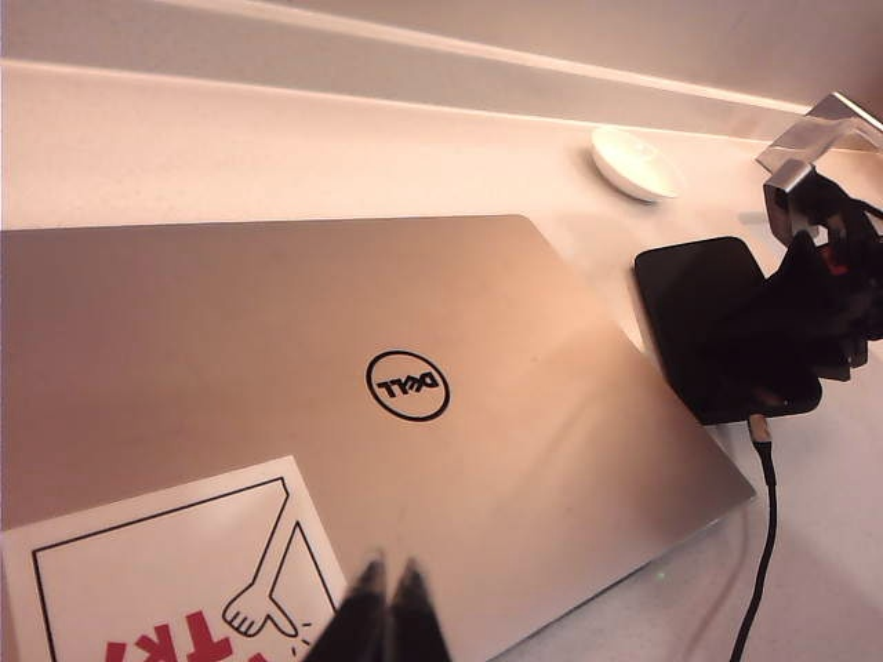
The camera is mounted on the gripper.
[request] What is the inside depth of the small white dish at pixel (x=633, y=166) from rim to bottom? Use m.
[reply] about 0.014 meters
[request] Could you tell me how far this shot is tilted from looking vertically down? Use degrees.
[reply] about 49°
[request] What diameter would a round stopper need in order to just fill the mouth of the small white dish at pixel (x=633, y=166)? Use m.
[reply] about 0.091 meters
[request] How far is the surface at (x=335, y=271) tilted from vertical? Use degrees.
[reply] about 89°
